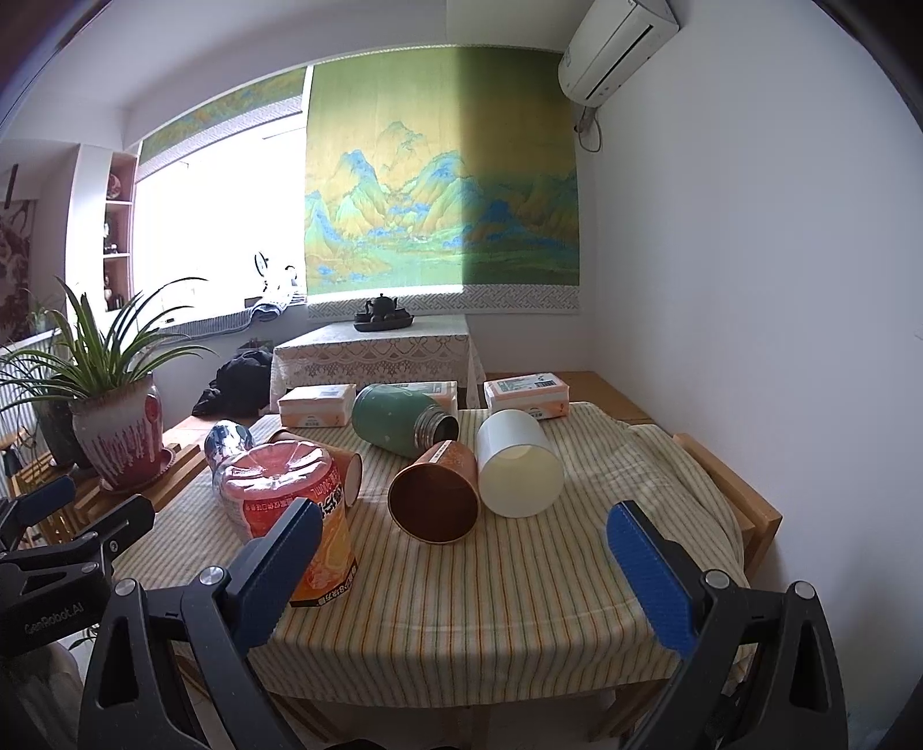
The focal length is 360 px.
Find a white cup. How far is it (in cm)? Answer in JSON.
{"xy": [517, 470], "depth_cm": 29.2}
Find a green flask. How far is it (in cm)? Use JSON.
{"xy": [401, 421], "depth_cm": 38.6}
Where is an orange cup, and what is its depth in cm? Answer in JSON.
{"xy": [435, 493], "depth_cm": 28.9}
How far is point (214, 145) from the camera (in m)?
1.884
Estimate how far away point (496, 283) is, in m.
1.787
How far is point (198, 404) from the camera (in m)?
1.409
